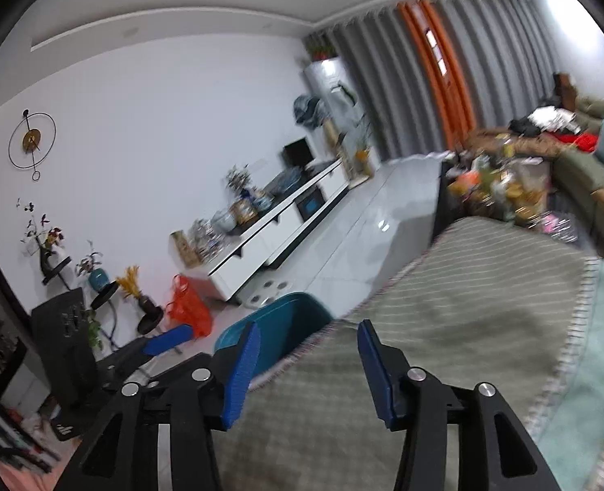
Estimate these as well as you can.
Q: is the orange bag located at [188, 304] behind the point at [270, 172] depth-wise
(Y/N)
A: N
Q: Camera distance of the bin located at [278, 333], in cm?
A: About 45.1 centimeters from the camera.
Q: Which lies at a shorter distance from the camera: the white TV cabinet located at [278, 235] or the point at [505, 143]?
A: It's the point at [505, 143].
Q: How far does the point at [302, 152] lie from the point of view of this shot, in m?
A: It's about 2.623 meters away.
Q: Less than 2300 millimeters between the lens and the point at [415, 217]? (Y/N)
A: Y
